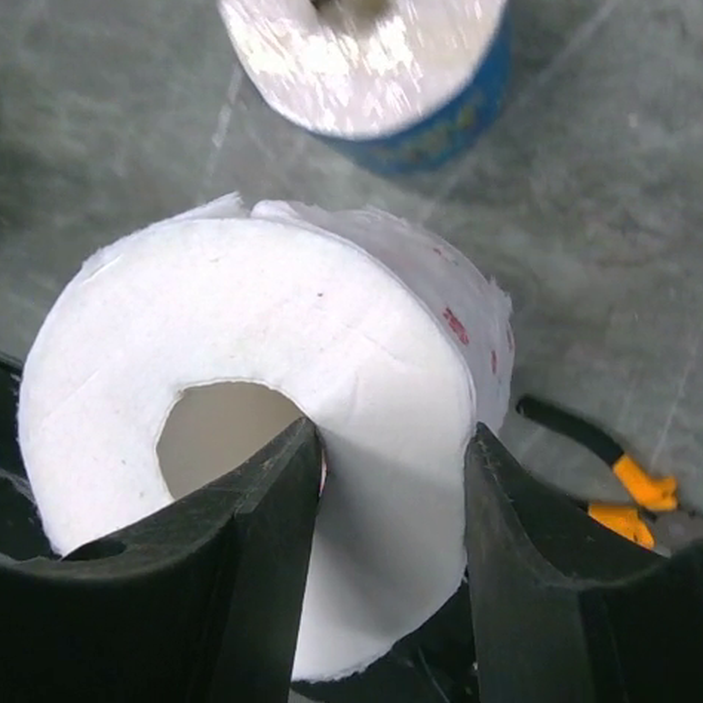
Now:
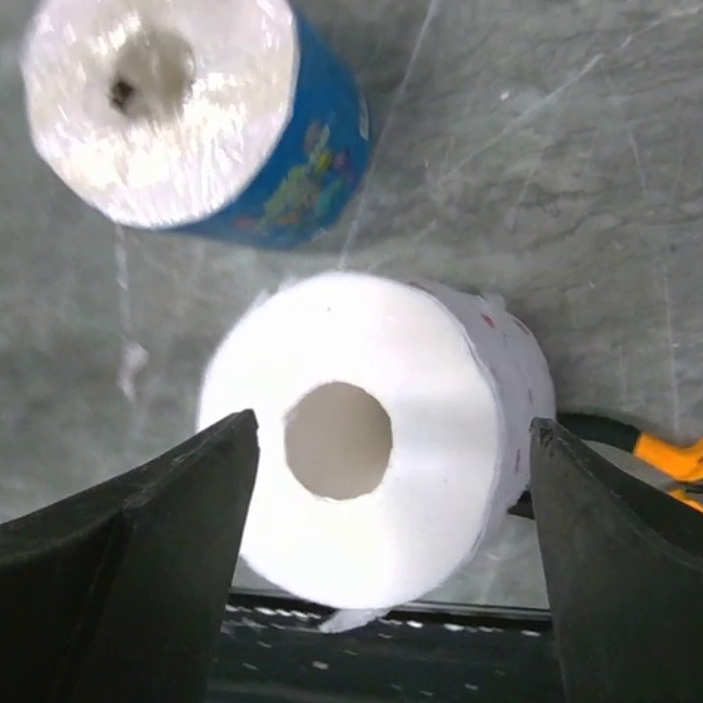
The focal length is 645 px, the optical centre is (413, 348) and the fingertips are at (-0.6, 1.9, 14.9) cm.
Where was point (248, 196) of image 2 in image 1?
[400, 136]
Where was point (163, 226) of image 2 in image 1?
[312, 130]
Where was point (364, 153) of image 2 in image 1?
[489, 119]
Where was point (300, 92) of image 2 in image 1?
[484, 65]
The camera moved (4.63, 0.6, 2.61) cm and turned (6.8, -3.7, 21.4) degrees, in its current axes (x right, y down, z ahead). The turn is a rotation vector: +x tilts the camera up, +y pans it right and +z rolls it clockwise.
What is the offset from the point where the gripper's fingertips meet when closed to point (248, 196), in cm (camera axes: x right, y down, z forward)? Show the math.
In image 1: (400, 136)
Lens distortion: small
With the camera's turn undone = (400, 136) rotated by (-6.8, 3.7, -21.4) degrees = (380, 228)
Disparity in x = 380 - 248 = 132 px
Pixels from centre = 380 - 413 = -33 px
Depth = (focal length × move right - pixels from centre × move ahead) / disparity = (645 × 4.63 - (-33) × 2.61) / 132 = (2986.35 - (-86.13)) / 132 = 3072.48 / 132 = 23.3 cm
Right of the camera = (x - centre x) × depth / focal length = (248 - 413) × 23.3 / 645 = -6.0 cm
Down from the camera = (y - centre y) × depth / focal length = (196 - 348) × 23.3 / 645 = -5.5 cm
From the fingertips = (right, down, depth) - fingertips = (-6.0, -5.5, 23.3) - (-0.6, 1.9, 14.9) = (-5.4, -7.4, 8.4) cm
Between the fingers? no
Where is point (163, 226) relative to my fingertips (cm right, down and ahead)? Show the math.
In image 1: (312, 130)
Lens distortion: small
With the camera's turn undone = (312, 130) rotated by (-6.8, 3.7, -21.4) degrees = (300, 254)
Disparity in x = 300 - 163 = 137 px
Pixels from centre = 300 - 413 = -113 px
Depth = (focal length × move right - pixels from centre × move ahead) / disparity = (645 × 4.63 - (-113) × 2.61) / 137 = (2986.35 - (-294.93)) / 137 = 3281.28 / 137 = 24.0 cm
Right of the camera = (x - centre x) × depth / focal length = (163 - 413) × 24.0 / 645 = -9.3 cm
Down from the camera = (y - centre y) × depth / focal length = (226 - 348) × 24.0 / 645 = -4.5 cm
From the fingertips = (right, down, depth) - fingertips = (-9.3, -4.5, 24.0) - (-0.6, 1.9, 14.9) = (-8.7, -6.4, 9.1) cm
Between the fingers? no
